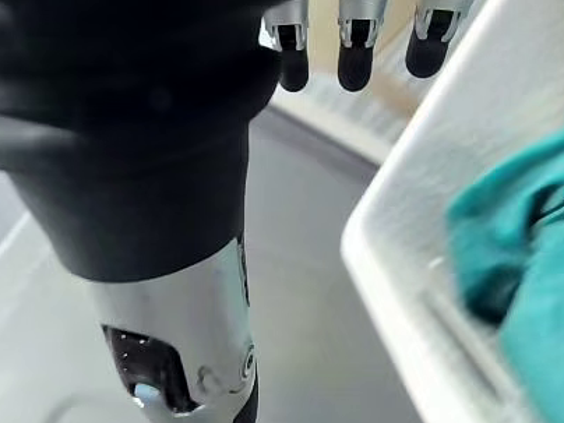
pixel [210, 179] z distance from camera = 5.8 cm
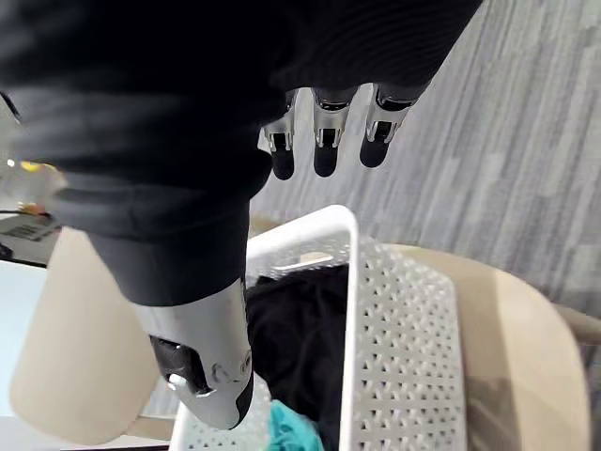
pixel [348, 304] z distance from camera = 17.0 cm
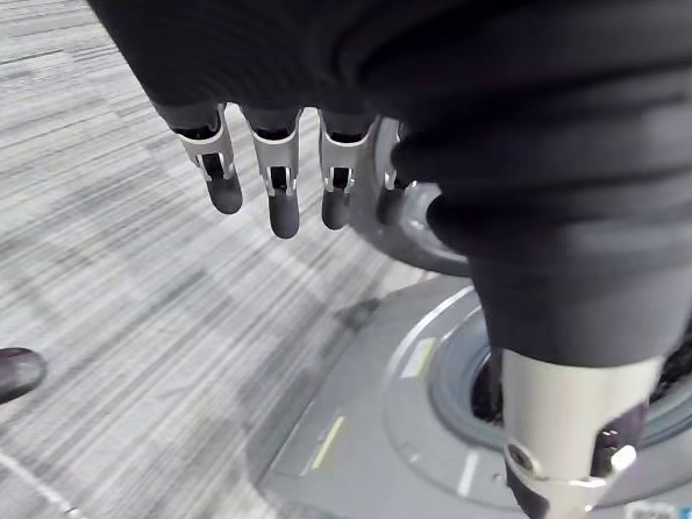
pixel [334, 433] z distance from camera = 56.6 cm
